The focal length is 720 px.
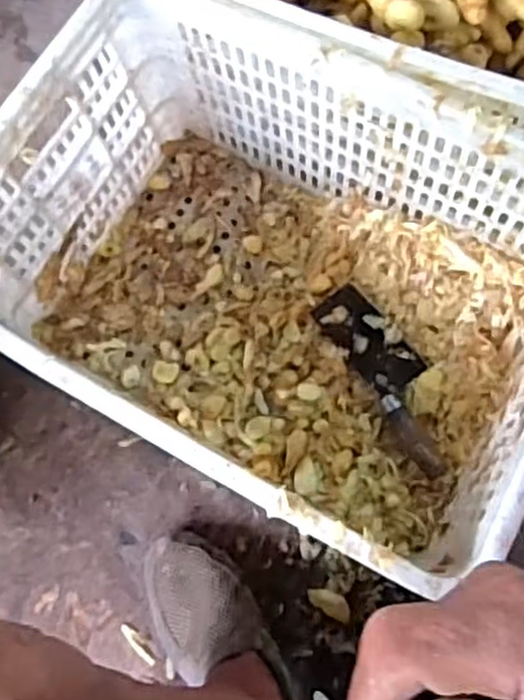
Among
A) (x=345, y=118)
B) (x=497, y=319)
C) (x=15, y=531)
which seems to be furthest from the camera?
(x=15, y=531)

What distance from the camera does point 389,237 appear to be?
2.623 ft

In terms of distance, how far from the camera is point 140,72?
76.3 centimetres

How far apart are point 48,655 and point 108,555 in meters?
0.286

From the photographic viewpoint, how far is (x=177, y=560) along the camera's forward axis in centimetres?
76.7

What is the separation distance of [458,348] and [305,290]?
18.4 cm

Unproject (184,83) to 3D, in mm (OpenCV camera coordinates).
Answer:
(-89, -304, 802)

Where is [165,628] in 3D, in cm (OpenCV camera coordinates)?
(-9.5, 27.4, 76.8)

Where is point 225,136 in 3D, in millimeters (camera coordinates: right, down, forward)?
(-45, -263, 866)

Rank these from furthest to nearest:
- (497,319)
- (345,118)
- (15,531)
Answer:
(15,531) → (497,319) → (345,118)

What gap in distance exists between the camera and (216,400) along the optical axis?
2.677 feet

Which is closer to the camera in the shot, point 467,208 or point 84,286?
point 467,208

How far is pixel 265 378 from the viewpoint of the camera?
818mm

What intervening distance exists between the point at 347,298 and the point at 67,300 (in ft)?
1.072

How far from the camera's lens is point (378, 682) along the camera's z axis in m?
0.222

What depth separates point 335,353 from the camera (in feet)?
2.633

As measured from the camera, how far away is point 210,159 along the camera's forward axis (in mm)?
898

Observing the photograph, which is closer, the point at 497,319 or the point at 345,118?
the point at 345,118

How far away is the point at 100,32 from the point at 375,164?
300 millimetres

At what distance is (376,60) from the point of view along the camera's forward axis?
60.7 cm

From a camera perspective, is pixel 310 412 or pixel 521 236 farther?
pixel 310 412

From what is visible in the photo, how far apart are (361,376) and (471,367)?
0.117 meters

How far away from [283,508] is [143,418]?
0.124 meters
